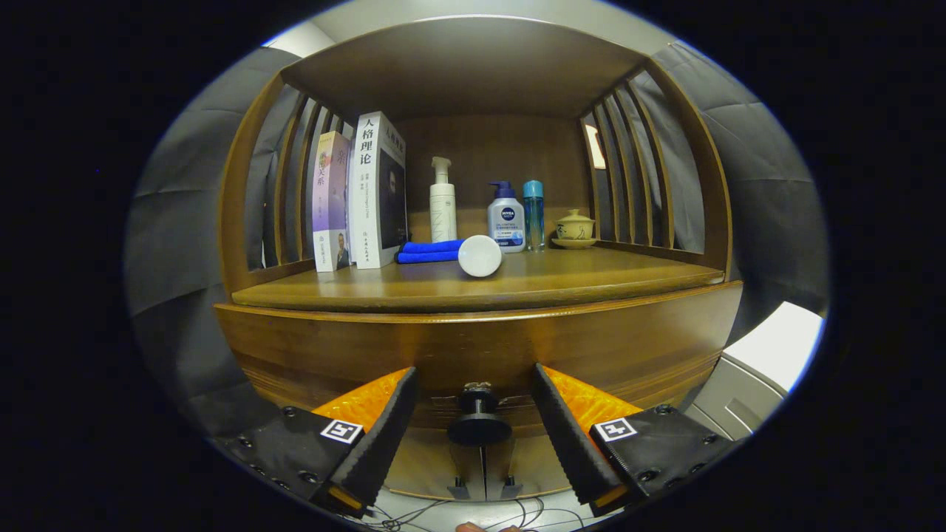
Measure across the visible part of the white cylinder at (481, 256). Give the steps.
Physical span ≈ 3.8 cm
Edge pixels: (457, 256), (502, 256)
Span in pixels = 502 - 457 = 45 px
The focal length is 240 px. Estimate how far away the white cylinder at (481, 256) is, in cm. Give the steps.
Depth = focal length * physical span / span in pixels = 240 * 3.8 / 45 = 20.3 cm
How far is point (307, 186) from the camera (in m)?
0.279
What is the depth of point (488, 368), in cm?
14.0
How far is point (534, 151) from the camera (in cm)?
46.1
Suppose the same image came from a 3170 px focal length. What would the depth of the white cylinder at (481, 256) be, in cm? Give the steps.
Depth = focal length * physical span / span in pixels = 3170 * 3.8 / 45 = 267.7 cm
